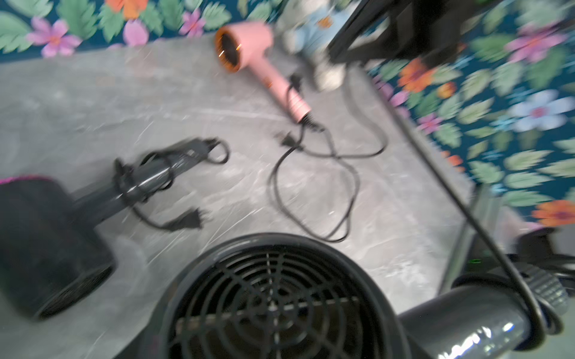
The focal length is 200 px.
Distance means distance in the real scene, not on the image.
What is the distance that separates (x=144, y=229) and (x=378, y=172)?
458 mm

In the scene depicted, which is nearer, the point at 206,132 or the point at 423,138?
the point at 206,132

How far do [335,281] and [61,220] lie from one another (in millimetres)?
257

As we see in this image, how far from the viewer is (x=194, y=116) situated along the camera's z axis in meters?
0.363

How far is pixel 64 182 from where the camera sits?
0.255m

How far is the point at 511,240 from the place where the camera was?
520 mm

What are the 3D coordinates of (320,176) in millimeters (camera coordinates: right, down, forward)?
(84, -8, 400)

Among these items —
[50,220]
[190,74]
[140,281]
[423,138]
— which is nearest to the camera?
[50,220]

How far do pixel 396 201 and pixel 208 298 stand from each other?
0.470m

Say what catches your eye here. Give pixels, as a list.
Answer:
- cord [451, 192]
- handle [460, 317]

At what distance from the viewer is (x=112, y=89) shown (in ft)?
1.095

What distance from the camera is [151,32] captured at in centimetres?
40.3

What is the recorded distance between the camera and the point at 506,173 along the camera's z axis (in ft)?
1.843

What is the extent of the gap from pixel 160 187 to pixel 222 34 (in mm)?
312

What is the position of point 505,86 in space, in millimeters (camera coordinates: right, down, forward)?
(564, -219, 498)

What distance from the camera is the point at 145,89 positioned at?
354 millimetres

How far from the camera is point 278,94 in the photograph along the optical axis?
1.372 ft

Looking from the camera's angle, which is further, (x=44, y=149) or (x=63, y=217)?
(x=44, y=149)
